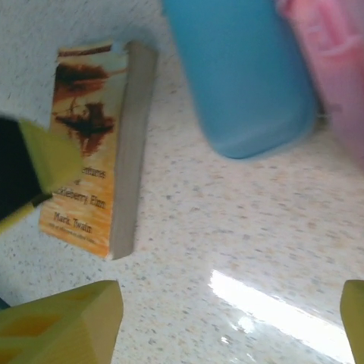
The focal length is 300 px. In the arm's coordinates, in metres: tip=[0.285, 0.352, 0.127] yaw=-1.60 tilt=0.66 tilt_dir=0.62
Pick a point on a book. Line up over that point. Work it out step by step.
Book: at (97, 152)
Spot straight below the gripper: (303, 244)
Gap right in the image ≈ -0.161 m
Gap up in the image ≈ 0.069 m
Image right, in the arm's axes = (cos(yaw), sin(yaw)) = (cos(-1.60), sin(-1.60)) = (-0.029, -1.000)
Image up, in the arm's axes = (-sin(yaw), cos(yaw)) = (1.000, -0.029)
Move = gap right × image right + gap up × image up = -0.161 × (-0.029, -1.000) + 0.069 × (1.000, -0.029) = (0.074, 0.159) m
Goal = tip + move = (0.285, 0.352) + (0.074, 0.159) = (0.359, 0.511) m
Length of the move = √(0.074² + 0.159²) = 0.175 m
Lined up before the move (within 0.02 m)? 0.175 ≥ 0.02, so no
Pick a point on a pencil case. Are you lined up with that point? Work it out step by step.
Pencil case: at (240, 76)
Spot straight below the gripper: (303, 244)
Gap right in the image ≈ -0.024 m
Gap up in the image ≈ 0.100 m
Image right, in the arm's axes = (cos(yaw), sin(yaw)) = (cos(-1.60), sin(-1.60)) = (-0.029, -1.000)
Image up, in the arm's axes = (-sin(yaw), cos(yaw)) = (1.000, -0.029)
Move = gap right × image right + gap up × image up = -0.024 × (-0.029, -1.000) + 0.100 × (1.000, -0.029) = (0.101, 0.021) m
Goal = tip + move = (0.285, 0.352) + (0.101, 0.021) = (0.386, 0.373) m
Length of the move = √(0.101² + 0.021²) = 0.103 m
Lined up (within 0.02 m)? 0.103 ≥ 0.02, so no
